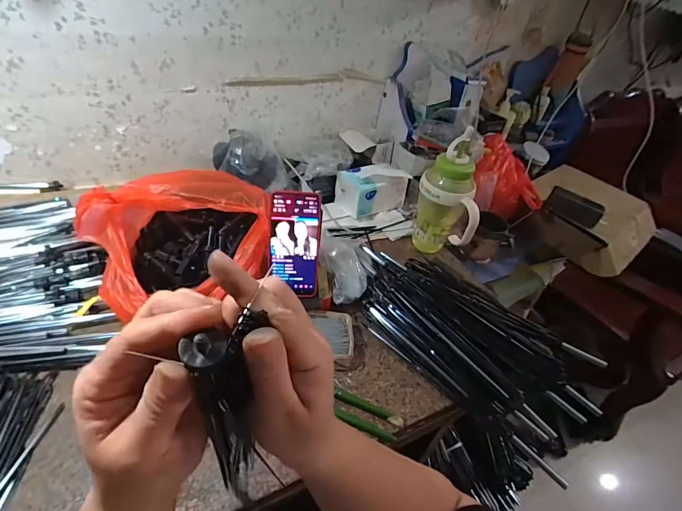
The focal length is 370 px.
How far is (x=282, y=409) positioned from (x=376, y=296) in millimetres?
479

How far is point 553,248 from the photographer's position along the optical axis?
3.507 feet

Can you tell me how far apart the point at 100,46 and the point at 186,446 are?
71.0 cm

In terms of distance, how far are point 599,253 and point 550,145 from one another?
21.34 inches

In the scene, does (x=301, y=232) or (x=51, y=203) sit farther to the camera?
(x=51, y=203)

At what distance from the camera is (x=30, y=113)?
0.648 metres

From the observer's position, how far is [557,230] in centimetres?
101.0

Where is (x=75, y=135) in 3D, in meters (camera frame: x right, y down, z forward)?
(-0.501, -0.226, 0.700)

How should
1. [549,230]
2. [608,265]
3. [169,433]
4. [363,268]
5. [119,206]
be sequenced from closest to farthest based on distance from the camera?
[169,433], [119,206], [363,268], [608,265], [549,230]

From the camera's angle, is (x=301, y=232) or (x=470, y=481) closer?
(x=301, y=232)

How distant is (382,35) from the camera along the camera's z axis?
83.2 centimetres

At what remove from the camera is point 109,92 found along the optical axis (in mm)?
678

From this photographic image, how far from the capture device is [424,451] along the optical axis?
65.3 centimetres

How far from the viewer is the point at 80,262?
62.8 centimetres

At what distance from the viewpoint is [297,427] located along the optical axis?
0.637ft

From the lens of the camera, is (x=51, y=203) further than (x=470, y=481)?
No

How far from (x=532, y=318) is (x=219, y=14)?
141.6 cm

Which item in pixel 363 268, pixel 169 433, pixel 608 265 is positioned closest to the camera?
pixel 169 433

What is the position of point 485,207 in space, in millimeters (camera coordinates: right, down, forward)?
(366, -121, 940)

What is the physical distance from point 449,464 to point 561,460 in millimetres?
535

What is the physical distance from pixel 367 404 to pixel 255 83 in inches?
26.35

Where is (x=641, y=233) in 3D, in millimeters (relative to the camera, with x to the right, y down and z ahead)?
(843, -62, 1039)

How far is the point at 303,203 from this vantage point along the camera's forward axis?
0.568m
